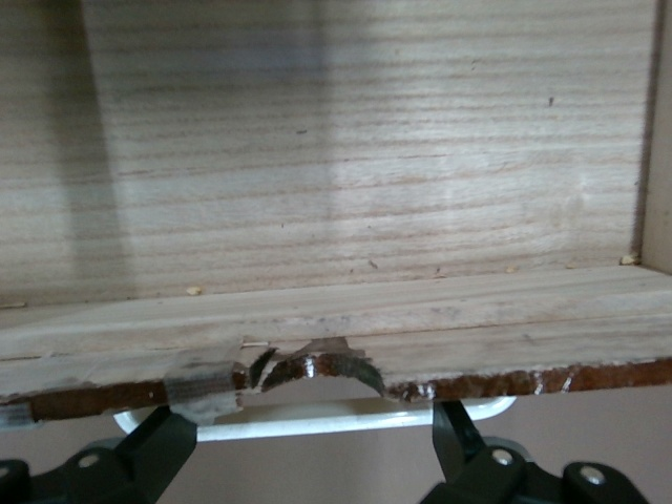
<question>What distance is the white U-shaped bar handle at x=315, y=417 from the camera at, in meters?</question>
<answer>0.17 meters</answer>
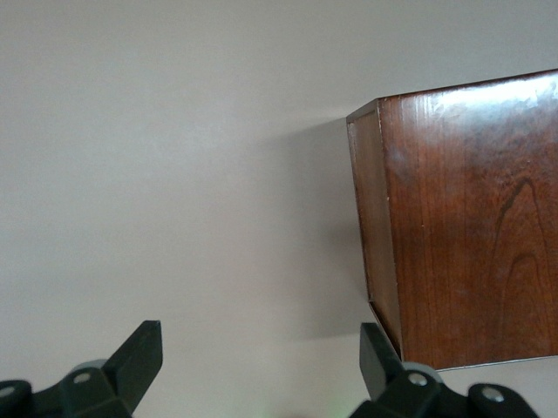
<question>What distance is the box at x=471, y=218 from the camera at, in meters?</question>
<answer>0.39 meters</answer>
